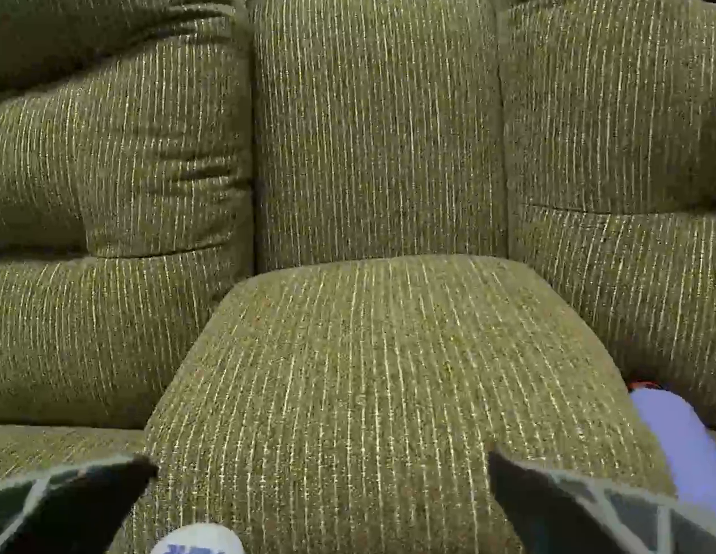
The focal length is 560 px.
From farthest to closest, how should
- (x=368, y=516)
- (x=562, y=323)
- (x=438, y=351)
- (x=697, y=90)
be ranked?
1. (x=697, y=90)
2. (x=562, y=323)
3. (x=438, y=351)
4. (x=368, y=516)

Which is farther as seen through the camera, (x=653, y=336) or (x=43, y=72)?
(x=43, y=72)

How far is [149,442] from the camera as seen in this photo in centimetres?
31.3

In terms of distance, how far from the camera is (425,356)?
357 millimetres

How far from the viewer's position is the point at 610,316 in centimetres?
53.2

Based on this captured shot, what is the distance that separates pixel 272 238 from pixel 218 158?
11.9 cm

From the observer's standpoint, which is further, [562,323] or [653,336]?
[653,336]

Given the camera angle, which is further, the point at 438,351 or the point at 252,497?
the point at 438,351

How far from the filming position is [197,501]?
0.28m

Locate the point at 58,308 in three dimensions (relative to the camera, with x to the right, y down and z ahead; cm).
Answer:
(-31.9, 3.0, 55.5)

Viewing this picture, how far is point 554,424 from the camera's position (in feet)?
0.97

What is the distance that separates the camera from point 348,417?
308mm

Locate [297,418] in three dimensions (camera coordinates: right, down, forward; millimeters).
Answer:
(-34, 81, 311)

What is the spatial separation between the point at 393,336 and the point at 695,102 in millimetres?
358

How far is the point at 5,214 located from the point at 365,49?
0.45m

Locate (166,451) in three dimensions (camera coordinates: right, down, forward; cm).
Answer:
(-10.9, 9.9, 30.1)

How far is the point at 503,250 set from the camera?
2.197 ft

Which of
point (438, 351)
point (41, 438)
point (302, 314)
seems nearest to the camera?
point (438, 351)

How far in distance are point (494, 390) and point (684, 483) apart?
15.0 centimetres

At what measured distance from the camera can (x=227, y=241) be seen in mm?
594

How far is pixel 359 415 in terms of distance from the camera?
309 millimetres

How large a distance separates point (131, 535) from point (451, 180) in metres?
0.50

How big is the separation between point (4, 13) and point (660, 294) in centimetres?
71.9
